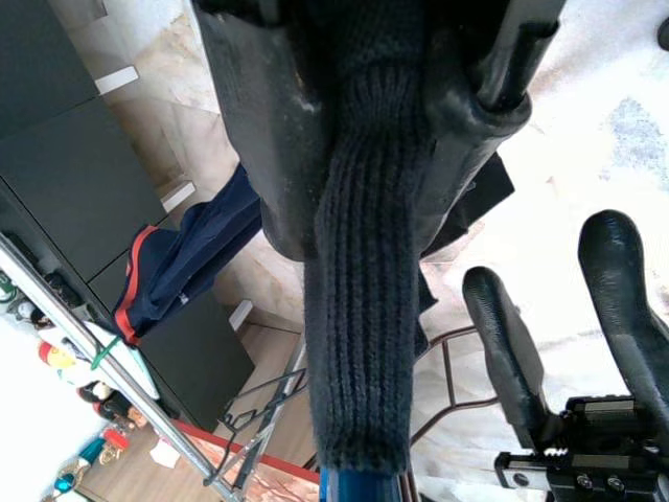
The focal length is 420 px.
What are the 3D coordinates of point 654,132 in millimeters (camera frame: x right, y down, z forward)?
(608, -235, 772)

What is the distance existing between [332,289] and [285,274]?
1.47m

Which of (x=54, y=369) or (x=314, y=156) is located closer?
(x=314, y=156)

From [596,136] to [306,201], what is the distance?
37.24 inches

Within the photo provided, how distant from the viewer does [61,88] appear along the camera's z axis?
0.92 metres

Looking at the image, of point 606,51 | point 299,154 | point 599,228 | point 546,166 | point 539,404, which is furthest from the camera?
point 546,166

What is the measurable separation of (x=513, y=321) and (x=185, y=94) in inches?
47.64

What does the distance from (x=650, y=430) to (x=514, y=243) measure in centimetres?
94.6

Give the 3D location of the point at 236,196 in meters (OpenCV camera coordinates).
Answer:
(-0.107, -0.068, 0.463)

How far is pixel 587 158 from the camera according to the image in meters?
0.85

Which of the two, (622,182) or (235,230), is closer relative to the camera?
(235,230)

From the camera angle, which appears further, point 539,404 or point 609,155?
point 609,155

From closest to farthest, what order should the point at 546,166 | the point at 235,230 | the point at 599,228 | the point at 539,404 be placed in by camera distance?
the point at 599,228 → the point at 539,404 → the point at 235,230 → the point at 546,166

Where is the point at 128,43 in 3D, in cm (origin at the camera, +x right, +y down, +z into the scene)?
(-56.5, -59.0, 114.0)

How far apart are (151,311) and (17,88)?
0.68 m

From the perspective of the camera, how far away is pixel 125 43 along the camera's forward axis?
1.14 meters

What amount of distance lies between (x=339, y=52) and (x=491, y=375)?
17.6 centimetres

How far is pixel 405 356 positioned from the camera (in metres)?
0.06

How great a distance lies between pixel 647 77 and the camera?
726 millimetres

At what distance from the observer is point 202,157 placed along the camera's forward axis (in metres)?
1.31

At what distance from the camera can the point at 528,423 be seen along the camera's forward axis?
0.19 metres

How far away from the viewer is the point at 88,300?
1026mm

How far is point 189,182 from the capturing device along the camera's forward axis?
4.560 ft
